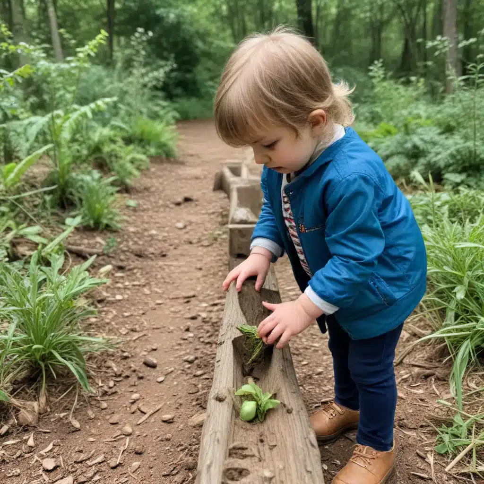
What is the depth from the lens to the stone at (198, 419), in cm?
202.7
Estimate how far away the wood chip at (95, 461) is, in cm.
186.2
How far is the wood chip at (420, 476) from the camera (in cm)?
176.6
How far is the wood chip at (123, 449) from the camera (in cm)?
192.5
